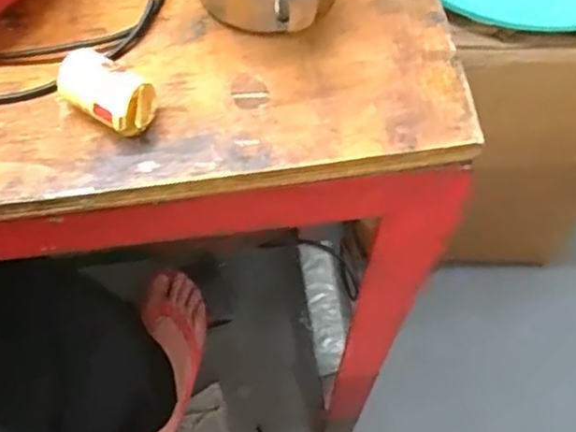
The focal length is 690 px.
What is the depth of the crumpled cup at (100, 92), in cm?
29.4
